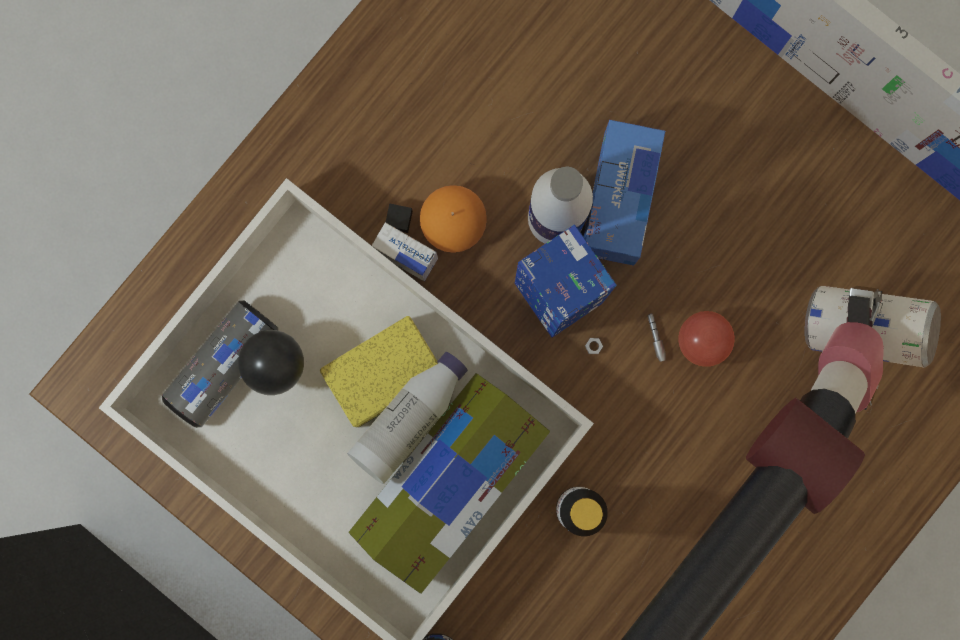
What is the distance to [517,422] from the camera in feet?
5.431

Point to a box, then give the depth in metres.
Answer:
(563,280), 1.553 metres

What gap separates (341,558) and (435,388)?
21.6cm

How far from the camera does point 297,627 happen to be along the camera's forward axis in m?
2.589

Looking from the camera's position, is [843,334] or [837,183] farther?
[837,183]

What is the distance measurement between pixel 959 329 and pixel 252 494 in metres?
0.766

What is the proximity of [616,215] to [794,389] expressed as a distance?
270mm

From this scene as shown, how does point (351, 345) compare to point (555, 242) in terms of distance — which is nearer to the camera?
point (555, 242)

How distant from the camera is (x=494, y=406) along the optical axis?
1.642 metres

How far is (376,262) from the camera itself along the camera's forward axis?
1713 mm

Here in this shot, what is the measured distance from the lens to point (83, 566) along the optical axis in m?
2.369

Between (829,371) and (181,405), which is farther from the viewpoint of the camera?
(181,405)

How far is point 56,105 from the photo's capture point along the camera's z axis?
2657 millimetres

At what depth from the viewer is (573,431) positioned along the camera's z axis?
5.694ft

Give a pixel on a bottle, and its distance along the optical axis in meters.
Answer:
[559,203], 1.560 meters

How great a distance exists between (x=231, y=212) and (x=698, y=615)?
2.211 feet

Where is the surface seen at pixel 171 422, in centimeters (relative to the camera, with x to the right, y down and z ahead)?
(-32.5, 10.8, 173.7)

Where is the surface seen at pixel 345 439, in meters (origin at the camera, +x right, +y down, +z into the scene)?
(-0.141, 0.126, 1.736)

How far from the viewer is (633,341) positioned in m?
1.746
